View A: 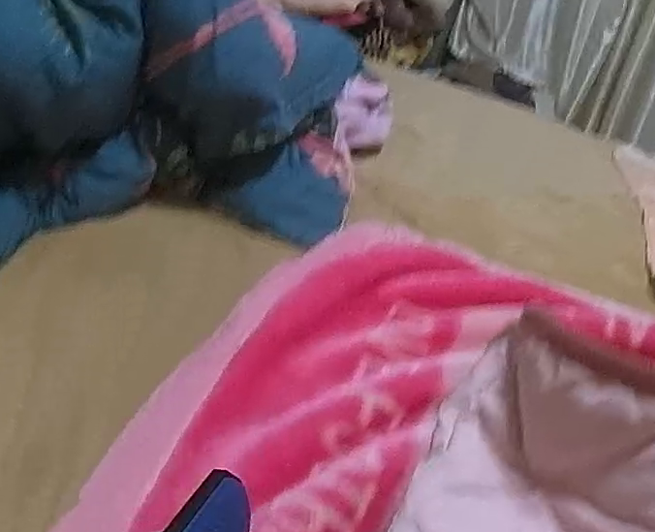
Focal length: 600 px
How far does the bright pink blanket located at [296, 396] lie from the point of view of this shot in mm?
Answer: 409
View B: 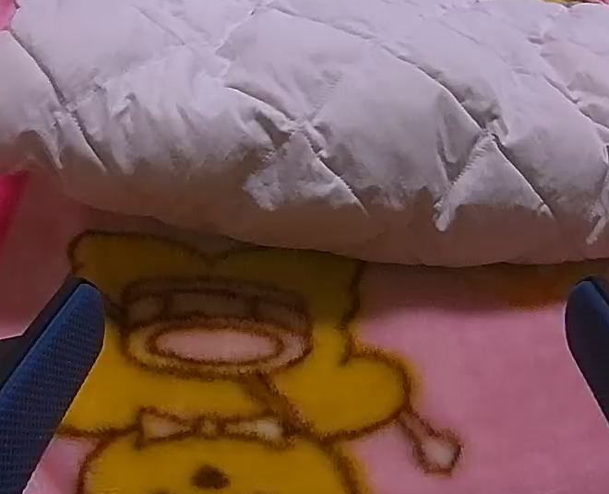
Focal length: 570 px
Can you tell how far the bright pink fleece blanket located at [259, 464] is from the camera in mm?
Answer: 242
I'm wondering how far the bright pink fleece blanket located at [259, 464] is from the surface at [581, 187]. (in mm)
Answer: 213
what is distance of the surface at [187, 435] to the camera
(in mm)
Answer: 246
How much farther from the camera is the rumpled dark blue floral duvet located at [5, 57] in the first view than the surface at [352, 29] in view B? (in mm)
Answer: 192
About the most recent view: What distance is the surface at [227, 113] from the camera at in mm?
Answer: 236
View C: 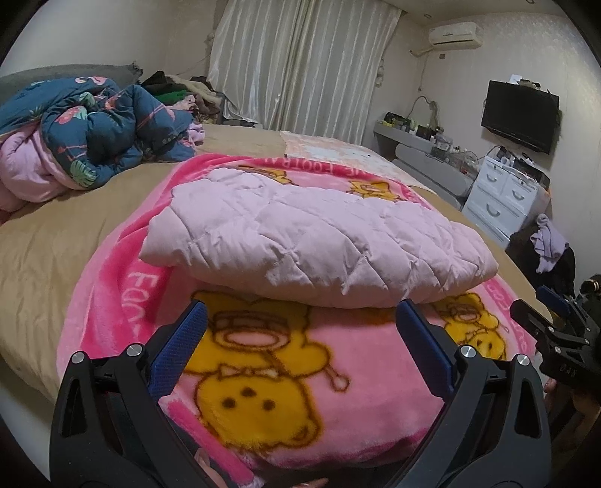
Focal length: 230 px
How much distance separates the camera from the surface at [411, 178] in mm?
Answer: 1174
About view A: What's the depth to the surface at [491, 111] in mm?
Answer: 1369
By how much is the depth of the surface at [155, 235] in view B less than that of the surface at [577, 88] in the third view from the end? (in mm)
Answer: 1959
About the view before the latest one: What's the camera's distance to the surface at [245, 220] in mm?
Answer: 258
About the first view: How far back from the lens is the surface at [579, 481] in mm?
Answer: 227
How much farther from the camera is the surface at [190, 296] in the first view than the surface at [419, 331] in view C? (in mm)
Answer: 435
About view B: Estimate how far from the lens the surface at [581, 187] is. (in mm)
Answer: 278
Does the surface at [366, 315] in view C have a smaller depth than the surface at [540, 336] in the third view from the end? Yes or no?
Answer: No.
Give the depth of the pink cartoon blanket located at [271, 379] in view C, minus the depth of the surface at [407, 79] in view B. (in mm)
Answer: -47
